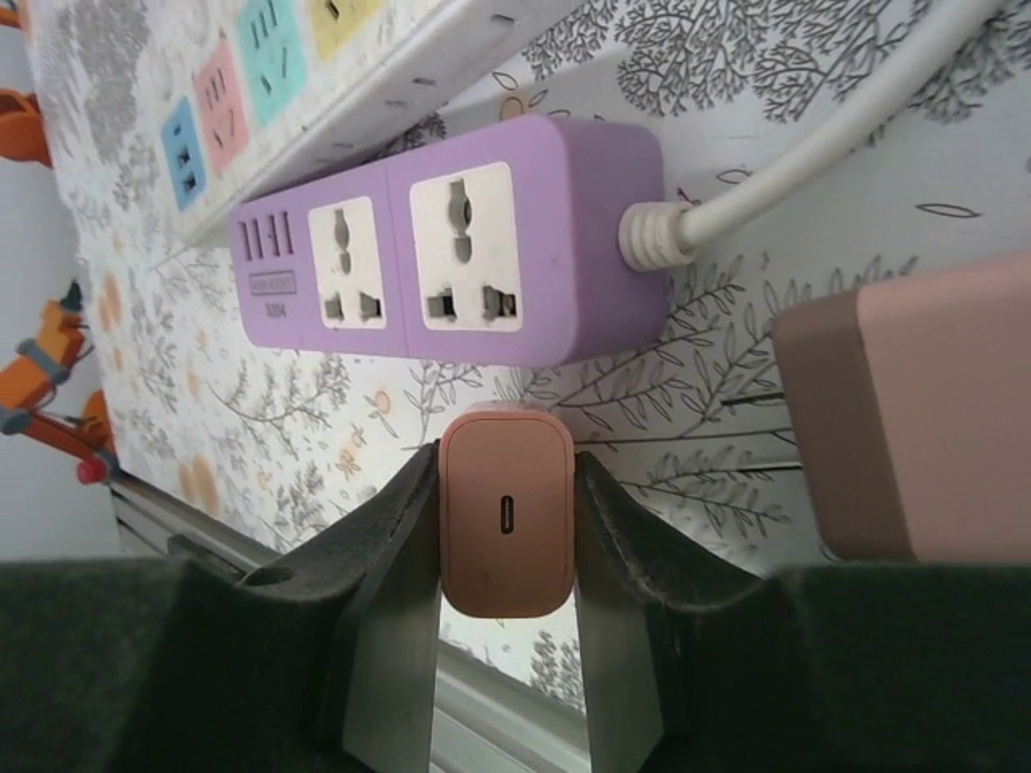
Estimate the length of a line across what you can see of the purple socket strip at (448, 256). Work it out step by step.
Real span ≈ 4.8 cm
Edges: (443, 141), (453, 362)
Span in pixels = √((453 - 443)² + (362 - 141)²) = 221 px
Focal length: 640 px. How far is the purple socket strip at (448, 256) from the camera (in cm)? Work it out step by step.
Depth = focal length × real span / span in pixels = 640 × 4.8 / 221 = 13.9 cm
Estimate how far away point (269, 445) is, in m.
0.312
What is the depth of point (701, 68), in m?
0.123
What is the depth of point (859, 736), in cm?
3.0
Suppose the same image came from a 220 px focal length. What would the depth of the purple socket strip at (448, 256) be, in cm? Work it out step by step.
Depth = focal length × real span / span in pixels = 220 × 4.8 / 221 = 4.8 cm
